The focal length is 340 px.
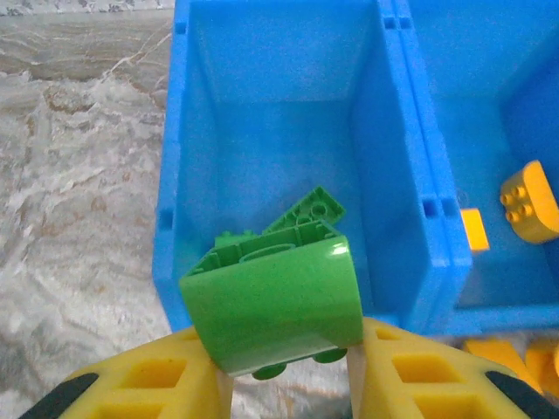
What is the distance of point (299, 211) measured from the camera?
278mm

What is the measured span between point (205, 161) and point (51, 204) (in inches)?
6.08

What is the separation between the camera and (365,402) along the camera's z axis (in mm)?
74

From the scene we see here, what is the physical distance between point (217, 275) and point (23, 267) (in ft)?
0.973

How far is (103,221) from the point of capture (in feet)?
0.971

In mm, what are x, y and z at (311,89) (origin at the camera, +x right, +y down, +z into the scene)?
(26, -114, 323)

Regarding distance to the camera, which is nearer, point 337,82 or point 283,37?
point 283,37

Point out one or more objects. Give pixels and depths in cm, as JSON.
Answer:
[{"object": "green brick", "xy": [275, 301], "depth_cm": 7.0}]

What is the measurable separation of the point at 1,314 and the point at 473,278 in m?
0.382

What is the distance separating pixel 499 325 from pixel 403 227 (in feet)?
0.301

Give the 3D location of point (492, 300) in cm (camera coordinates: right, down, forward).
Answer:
(17.0, 7.4, 27.6)

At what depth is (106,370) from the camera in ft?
0.212

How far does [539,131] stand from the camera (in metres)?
0.303

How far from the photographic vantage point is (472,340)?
245mm

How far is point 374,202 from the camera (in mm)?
267

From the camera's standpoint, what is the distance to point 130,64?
14.05 inches

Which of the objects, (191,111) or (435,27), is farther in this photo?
(435,27)

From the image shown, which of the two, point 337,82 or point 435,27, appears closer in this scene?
point 435,27
